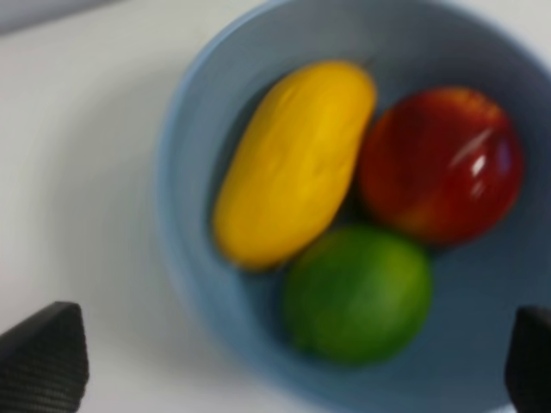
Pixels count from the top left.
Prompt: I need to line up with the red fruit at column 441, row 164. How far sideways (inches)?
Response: Close to 2.6 in to the right.

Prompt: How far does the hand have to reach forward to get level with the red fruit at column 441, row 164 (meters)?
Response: I'd say 0.112 m.

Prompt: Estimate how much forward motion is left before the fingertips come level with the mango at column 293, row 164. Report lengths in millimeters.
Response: Still 117 mm.

